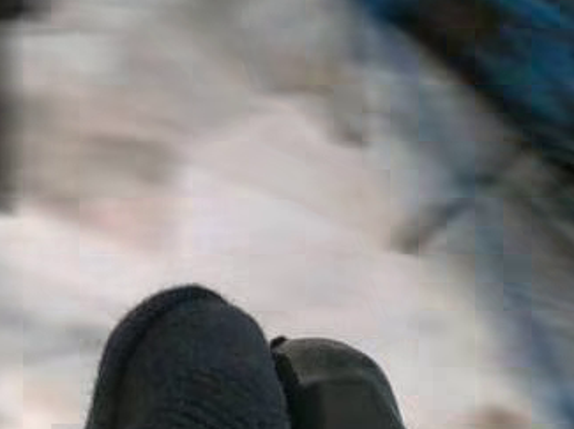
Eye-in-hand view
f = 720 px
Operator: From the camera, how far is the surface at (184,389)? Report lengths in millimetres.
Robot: 66 mm
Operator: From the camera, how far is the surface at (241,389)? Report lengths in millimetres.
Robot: 66 mm
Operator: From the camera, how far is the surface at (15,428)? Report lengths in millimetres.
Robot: 824 mm
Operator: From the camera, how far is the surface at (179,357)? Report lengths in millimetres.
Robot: 72 mm
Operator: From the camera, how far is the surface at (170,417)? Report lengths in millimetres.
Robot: 63 mm
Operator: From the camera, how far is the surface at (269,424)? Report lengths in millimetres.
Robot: 64 mm
